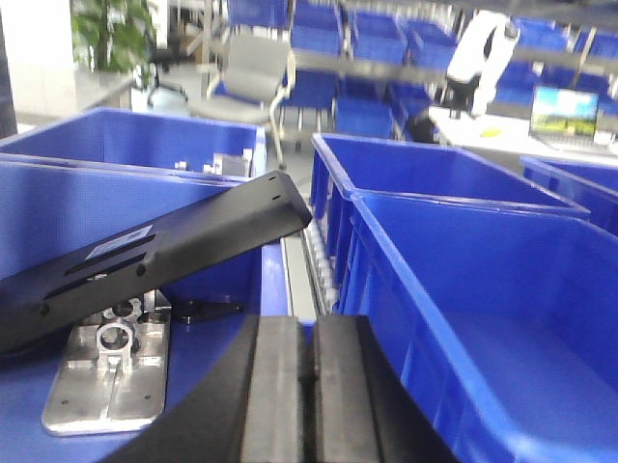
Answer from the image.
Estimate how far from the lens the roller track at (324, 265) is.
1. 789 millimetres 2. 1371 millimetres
1
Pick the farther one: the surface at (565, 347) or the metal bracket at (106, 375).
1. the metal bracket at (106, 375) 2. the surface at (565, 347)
2
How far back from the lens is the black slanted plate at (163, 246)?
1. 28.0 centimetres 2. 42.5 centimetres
2
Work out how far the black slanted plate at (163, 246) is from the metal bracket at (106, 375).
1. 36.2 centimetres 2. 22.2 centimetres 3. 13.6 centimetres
3
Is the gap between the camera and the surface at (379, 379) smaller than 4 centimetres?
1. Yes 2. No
2
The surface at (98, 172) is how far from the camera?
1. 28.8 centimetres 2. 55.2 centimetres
2
